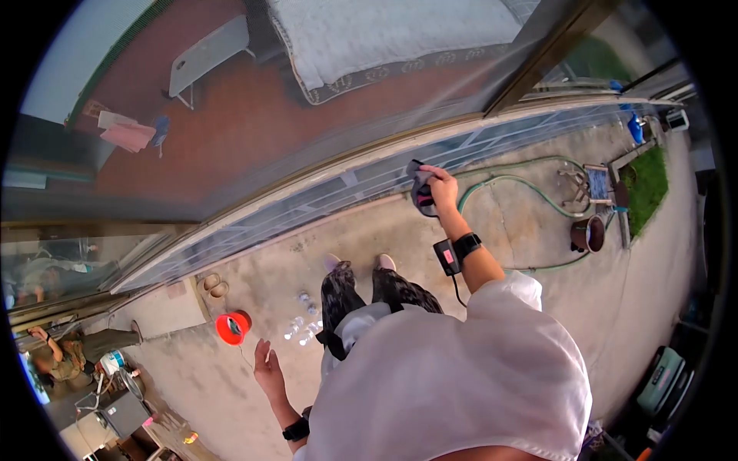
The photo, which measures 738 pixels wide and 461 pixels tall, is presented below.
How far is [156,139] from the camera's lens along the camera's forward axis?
1184 mm

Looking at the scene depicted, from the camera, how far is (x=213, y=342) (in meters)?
1.386

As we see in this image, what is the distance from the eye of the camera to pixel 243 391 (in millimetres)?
1441

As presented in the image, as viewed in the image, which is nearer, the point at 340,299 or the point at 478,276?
the point at 478,276

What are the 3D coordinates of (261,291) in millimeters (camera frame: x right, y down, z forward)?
(-630, 368, 1366)

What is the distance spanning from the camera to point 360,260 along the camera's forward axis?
134.0 cm

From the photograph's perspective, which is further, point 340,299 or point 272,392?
point 340,299

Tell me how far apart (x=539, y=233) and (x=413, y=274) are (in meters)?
0.908

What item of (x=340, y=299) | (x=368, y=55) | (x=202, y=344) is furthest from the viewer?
(x=202, y=344)

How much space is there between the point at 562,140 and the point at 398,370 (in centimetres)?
197.5

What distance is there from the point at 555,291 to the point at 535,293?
4.671 feet

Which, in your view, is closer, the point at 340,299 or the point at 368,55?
the point at 340,299

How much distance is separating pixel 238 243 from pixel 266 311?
0.468 meters

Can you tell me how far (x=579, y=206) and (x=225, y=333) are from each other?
8.754 feet

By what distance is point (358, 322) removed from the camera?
0.444 m

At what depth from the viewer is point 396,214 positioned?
129.6 centimetres

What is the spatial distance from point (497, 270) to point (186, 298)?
1.871 metres

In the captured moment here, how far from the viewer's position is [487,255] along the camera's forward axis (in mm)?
406

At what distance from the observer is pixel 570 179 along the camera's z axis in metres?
1.209

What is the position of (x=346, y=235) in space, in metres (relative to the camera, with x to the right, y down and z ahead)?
(-0.090, 0.012, 1.331)

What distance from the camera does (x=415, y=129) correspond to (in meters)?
0.522

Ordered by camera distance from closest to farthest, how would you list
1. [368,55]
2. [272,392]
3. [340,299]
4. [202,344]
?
1. [272,392]
2. [340,299]
3. [368,55]
4. [202,344]

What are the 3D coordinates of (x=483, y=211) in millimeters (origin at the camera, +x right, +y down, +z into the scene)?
(704, -127, 1246)
